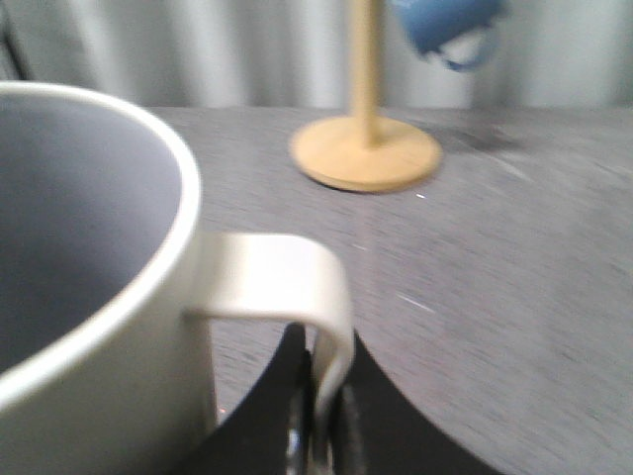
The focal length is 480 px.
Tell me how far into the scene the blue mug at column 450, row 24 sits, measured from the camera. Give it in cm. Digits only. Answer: 35.1
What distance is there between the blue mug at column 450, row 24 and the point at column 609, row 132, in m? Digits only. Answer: 0.213
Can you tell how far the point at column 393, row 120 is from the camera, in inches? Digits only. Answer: 19.1
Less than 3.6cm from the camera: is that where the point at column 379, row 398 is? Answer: no
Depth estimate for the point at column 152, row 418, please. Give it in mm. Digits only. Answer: 74
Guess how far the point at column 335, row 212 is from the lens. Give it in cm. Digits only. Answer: 37.7
